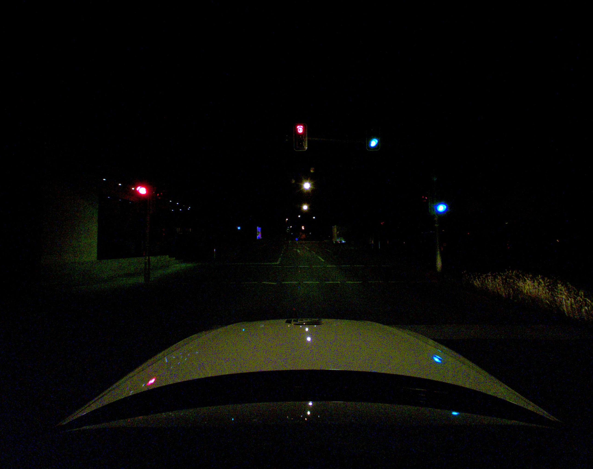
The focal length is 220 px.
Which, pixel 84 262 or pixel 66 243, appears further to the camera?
pixel 84 262

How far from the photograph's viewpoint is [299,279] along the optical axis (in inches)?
310

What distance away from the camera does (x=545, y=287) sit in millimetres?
4894

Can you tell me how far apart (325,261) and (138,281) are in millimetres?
8944

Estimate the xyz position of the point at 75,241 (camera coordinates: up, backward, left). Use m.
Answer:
(-0.20, -6.81, 6.54)

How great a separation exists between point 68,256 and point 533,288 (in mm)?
12093

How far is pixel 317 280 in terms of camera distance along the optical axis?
25.1ft

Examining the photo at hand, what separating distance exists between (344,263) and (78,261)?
10.6 m

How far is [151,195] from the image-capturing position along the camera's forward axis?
7991 mm

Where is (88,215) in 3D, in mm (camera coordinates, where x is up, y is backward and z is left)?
(586, -7227, 6544)

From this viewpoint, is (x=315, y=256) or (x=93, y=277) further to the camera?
(x=315, y=256)

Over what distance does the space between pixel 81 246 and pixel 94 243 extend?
15.9 inches

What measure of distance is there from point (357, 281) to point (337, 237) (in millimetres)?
24371

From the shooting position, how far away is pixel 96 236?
7470 mm

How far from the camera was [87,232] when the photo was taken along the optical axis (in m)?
7.20

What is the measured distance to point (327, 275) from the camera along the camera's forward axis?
8609 millimetres

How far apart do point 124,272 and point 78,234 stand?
2152 mm

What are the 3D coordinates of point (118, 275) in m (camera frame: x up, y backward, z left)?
(-1.50, -8.33, 6.44)

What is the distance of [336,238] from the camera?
107 ft

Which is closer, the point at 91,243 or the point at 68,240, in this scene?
the point at 68,240

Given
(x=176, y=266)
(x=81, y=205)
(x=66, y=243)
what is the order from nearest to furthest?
(x=66, y=243) → (x=81, y=205) → (x=176, y=266)

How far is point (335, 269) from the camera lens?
9.94m

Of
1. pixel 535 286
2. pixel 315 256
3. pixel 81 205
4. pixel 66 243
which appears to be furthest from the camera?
pixel 315 256
